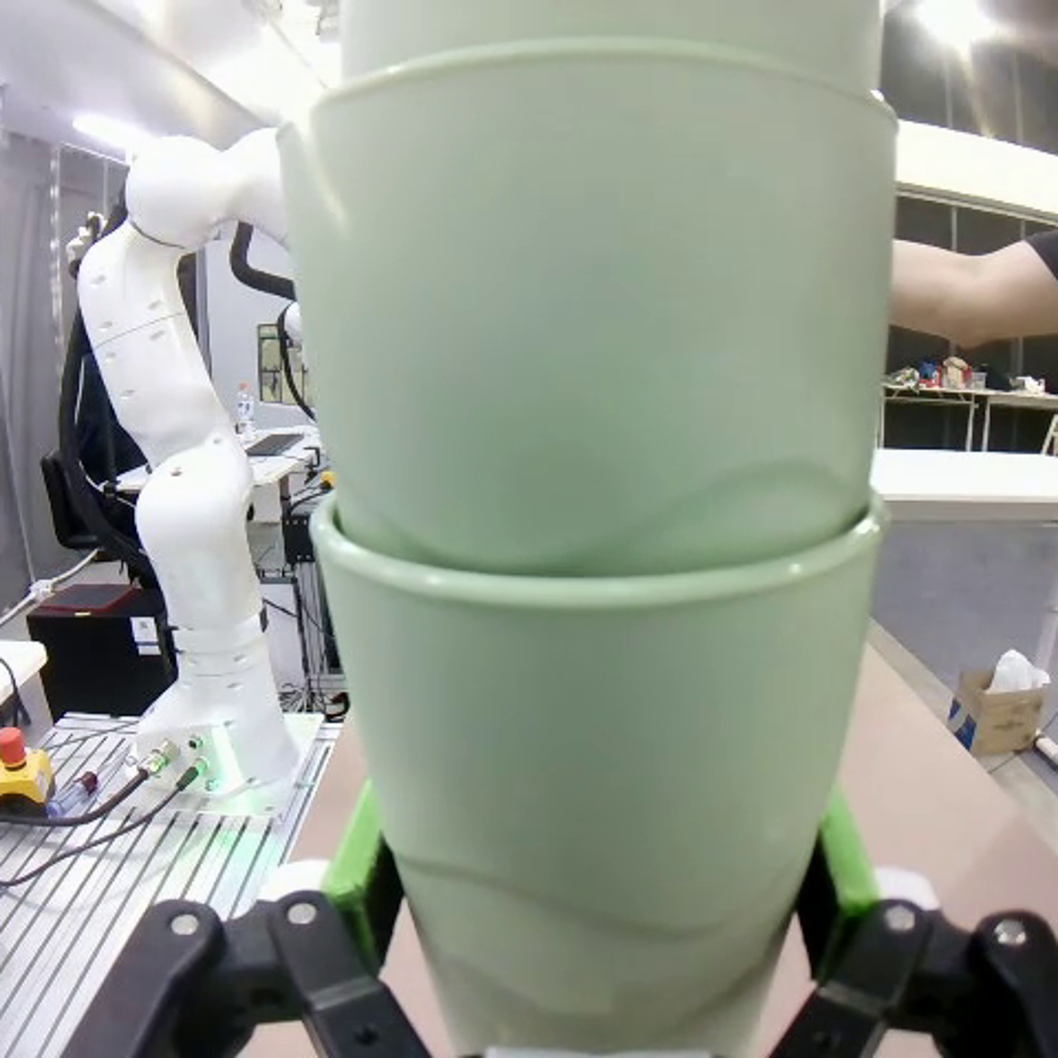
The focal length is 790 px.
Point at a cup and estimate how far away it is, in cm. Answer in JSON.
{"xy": [605, 754], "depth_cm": 7.5}
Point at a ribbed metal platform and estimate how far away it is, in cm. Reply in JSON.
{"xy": [23, 992], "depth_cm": 52.0}
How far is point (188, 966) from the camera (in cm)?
7.9
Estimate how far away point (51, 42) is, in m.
2.277
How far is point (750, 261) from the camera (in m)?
0.060
